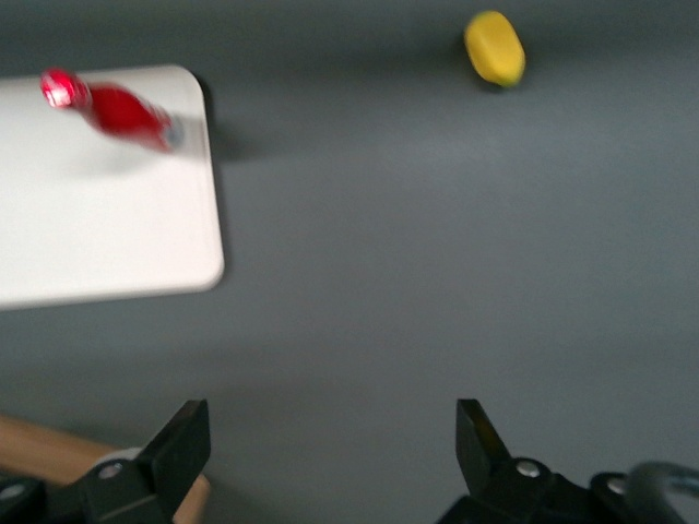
Along the camera's viewing axis, the surface at (391, 374) is 0.547 m out.
The surface at (280, 444) lies at a distance from the tray at (97, 228) of about 0.361 m.
Seen from the camera, the tray at (97, 228) lies at a depth of 0.519 m.
The distance between the lens and the surface at (578, 481) is 0.567 m.
As the crow flies, the surface at (391, 374) to the surface at (122, 253) is 0.373 m.
The scene depth at the surface at (122, 253) is 0.523 m.
The distance from the surface at (588, 203) to the surface at (39, 293) is 0.703 m.
